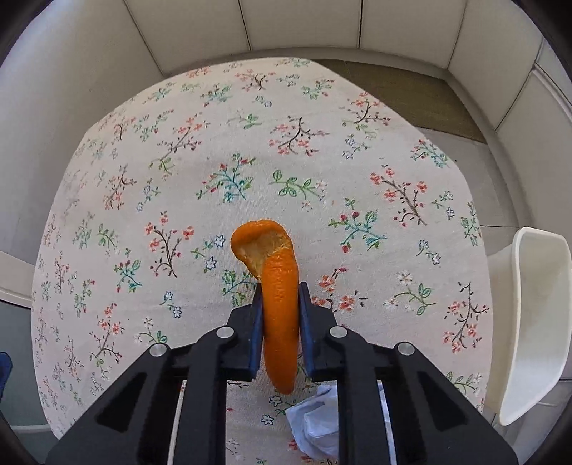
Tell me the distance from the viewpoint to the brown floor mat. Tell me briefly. Depth: 548 millimetres.
